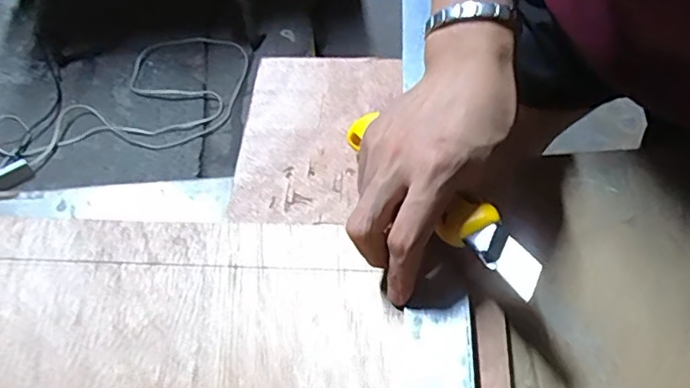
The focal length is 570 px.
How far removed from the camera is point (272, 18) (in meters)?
1.64

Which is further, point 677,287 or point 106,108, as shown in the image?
point 106,108

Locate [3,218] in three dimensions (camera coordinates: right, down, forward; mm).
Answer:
(-230, 17, 380)

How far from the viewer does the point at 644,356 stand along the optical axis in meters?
0.33

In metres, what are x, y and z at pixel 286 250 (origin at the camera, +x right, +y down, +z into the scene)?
(-0.037, 0.036, 0.360)

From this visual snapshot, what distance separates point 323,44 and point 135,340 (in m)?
1.39

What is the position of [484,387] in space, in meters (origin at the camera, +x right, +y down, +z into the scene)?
(0.076, 0.107, 0.311)

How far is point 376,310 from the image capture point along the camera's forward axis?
33.3cm

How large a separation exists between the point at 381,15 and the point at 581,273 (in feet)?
4.70

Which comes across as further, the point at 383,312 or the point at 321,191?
the point at 321,191

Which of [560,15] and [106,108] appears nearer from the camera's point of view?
[560,15]

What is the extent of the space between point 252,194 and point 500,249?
0.17 metres

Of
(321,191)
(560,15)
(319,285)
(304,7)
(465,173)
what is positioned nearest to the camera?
(465,173)

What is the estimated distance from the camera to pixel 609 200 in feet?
1.28

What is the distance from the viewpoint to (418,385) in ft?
1.01

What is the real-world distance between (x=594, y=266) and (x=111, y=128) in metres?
1.35

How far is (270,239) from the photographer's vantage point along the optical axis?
0.36 m

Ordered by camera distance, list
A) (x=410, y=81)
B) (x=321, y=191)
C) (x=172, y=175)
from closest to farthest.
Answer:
(x=321, y=191) < (x=410, y=81) < (x=172, y=175)

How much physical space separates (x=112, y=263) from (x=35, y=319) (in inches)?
2.11

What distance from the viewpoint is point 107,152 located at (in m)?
1.41

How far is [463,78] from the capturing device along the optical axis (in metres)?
0.33

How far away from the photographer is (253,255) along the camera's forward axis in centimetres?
35.7

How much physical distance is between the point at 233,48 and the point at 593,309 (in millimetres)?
1413
